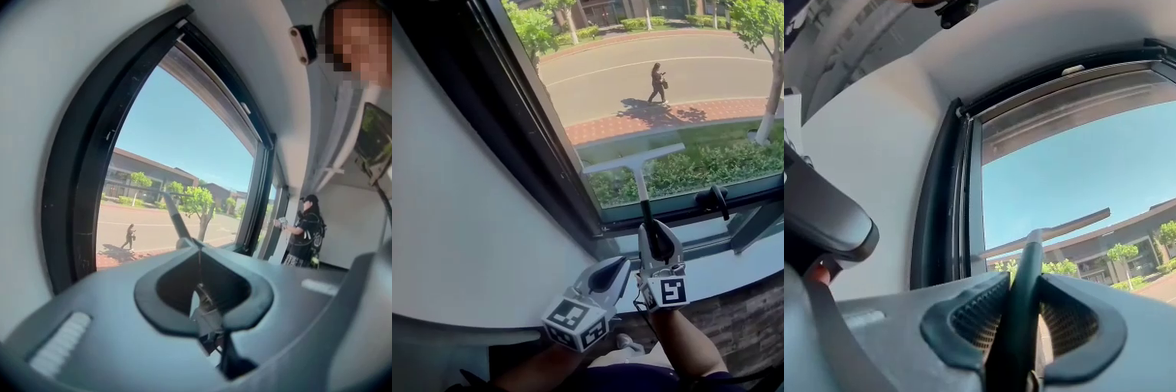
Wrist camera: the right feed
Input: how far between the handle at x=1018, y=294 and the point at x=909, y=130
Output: 39.2 centimetres
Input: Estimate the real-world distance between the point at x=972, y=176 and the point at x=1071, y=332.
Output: 33.7 centimetres
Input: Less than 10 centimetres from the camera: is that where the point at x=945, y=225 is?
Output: nope
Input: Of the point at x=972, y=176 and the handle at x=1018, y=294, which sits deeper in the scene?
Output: the point at x=972, y=176
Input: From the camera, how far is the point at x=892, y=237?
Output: 23.3 centimetres
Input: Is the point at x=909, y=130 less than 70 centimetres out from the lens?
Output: yep
